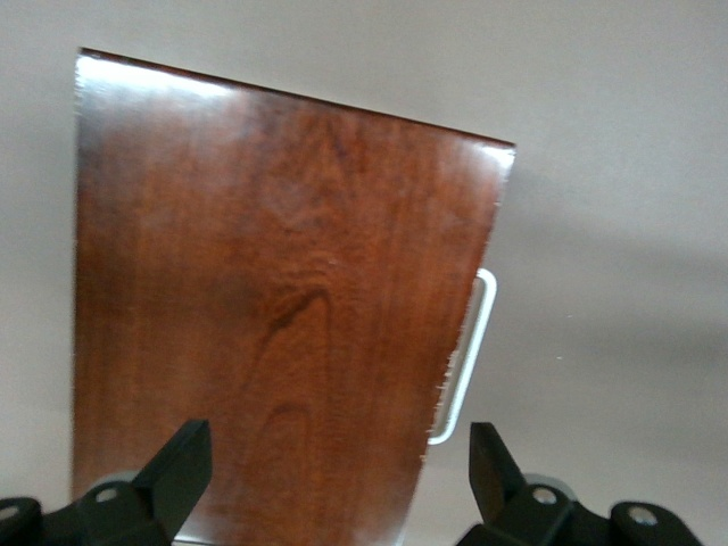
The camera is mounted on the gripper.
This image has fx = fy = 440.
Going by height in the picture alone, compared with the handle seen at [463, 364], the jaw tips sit lower.
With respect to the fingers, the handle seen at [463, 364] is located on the right.
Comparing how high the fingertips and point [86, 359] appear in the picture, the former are lower.
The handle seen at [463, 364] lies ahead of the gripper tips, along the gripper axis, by 37.0 centimeters.
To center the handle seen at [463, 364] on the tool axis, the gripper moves 12.7 centimeters to the right and 7.6 centimeters down.
